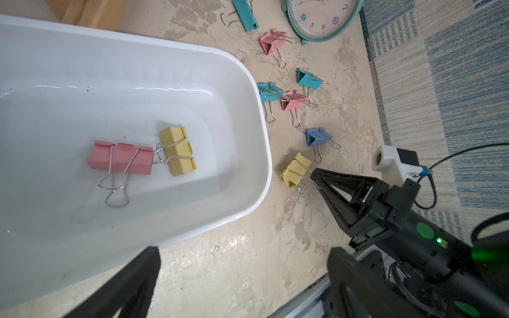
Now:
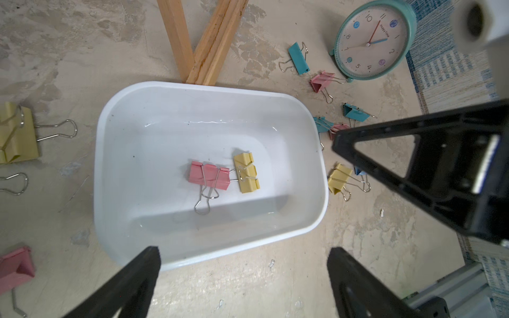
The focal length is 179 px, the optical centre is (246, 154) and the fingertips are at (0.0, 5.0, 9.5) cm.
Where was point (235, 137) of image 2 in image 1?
[161, 108]
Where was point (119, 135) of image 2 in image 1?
out of view
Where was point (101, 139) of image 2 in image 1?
out of view
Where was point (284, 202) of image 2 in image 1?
[228, 182]
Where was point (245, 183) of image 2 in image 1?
[176, 164]
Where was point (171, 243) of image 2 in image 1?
[73, 250]
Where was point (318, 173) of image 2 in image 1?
[261, 145]
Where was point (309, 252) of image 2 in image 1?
[258, 231]
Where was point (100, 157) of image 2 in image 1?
out of view
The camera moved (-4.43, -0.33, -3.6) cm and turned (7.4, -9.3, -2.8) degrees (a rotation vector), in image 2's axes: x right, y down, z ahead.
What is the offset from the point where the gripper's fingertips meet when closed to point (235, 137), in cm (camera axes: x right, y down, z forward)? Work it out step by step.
Match in image 1: (161, 108)
Lens distortion: small
Corrected for the turn = (161, 108) rotated by (-7.4, 9.3, 2.8) degrees = (197, 131)
Disparity in x = 197 - 235 = -38 px
Pixels from centre = 197 - 246 = -49 px
Depth = (focal length * move right - pixels from centre * move ahead) / disparity = (179 * (-4.43) - (-49) * (-3.6)) / (-38) = (-792.97 - 176.4) / (-38) = -969.37 / (-38) = 25.5 cm
Right of the camera ≈ -1.6 cm
Down from the camera ≈ -2.2 cm
From the fingertips = (right, down, depth) - fingertips = (-1.6, -2.2, 25.5) - (0.0, 5.0, 9.5) = (-1.6, -7.2, 16.0) cm
Would the fingertips close on that exact spot? no
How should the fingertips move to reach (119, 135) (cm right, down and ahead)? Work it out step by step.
Match in image 1: out of view, so can't triangulate
Depth by eye ≈ 17.6 cm
Right of the camera ≈ -12.5 cm
Down from the camera ≈ -1.7 cm
From the fingertips = (right, down, depth) - fingertips = (-12.5, -1.7, 17.6) - (0.0, 5.0, 9.5) = (-12.5, -6.7, 8.1) cm
Would the fingertips close on that exact spot? no
